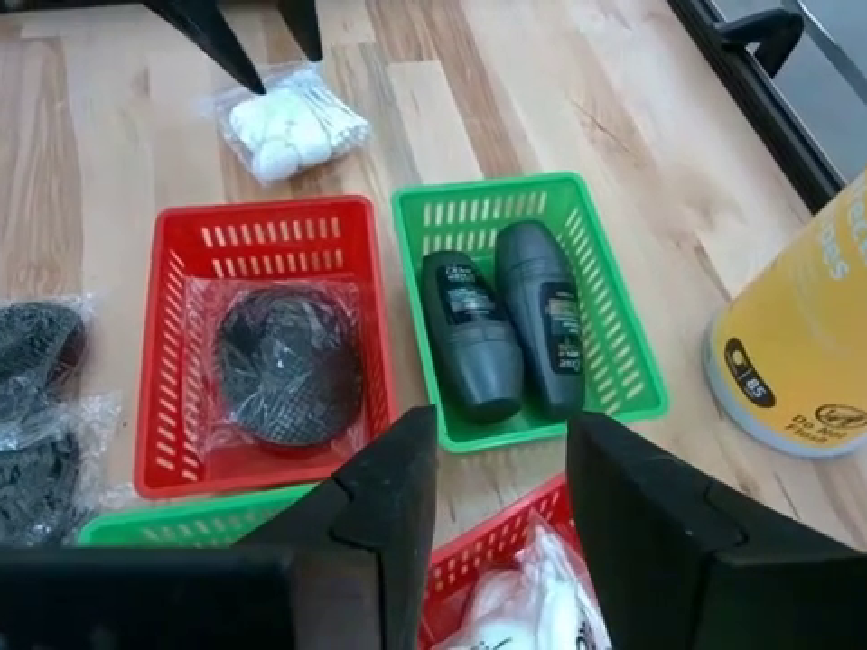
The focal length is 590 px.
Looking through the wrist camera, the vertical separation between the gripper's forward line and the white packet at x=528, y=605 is 0.111 metres down.
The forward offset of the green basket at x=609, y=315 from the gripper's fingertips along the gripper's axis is 0.206 metres.
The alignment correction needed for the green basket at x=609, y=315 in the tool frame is 0.078 metres right and 0.050 metres down.
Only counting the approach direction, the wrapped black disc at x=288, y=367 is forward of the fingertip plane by 0.183 metres.
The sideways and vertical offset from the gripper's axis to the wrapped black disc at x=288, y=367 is 0.093 metres left and 0.071 metres down.
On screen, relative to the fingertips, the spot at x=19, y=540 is lower.
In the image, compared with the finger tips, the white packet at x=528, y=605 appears lower.
